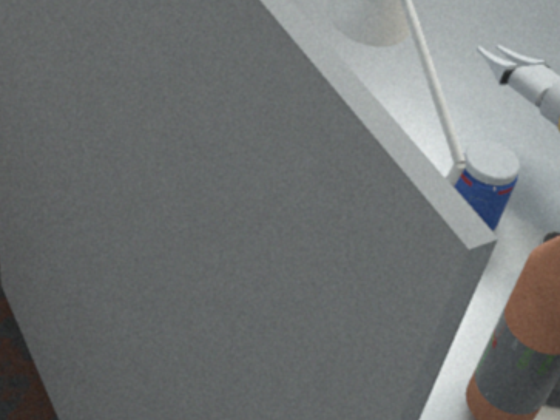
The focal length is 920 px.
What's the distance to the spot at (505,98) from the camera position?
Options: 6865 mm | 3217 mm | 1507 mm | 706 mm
1507 mm
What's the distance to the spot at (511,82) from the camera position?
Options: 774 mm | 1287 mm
1287 mm
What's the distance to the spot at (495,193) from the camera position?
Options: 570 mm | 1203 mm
1203 mm
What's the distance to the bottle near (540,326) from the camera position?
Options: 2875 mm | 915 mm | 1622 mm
915 mm
